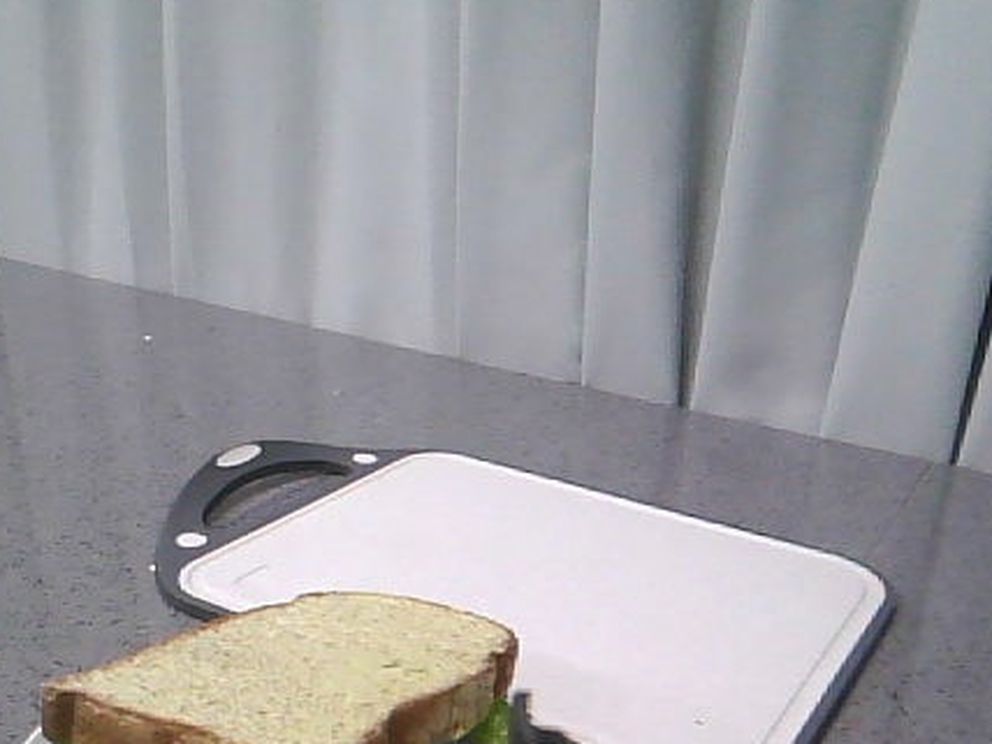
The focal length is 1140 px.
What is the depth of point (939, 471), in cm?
76.8
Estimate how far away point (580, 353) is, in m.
0.90
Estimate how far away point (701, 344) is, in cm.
84.9
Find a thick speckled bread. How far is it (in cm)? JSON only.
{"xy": [286, 708], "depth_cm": 34.8}
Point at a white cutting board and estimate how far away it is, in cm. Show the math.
Pixel: (691, 650)
Endpoints: (237, 538), (837, 699)
Size in the image = √((837 - 237)² + (699 - 538)²) = 621 px
Real size ≈ 31.1 cm
Depth = focal length × real size / size in the image = 1140 × 31.1 / 621 = 57.1 cm
